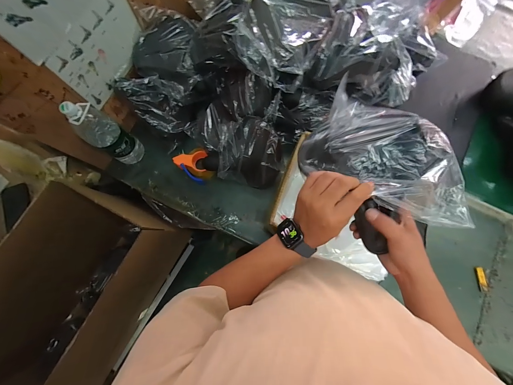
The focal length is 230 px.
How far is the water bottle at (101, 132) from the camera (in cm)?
71.7
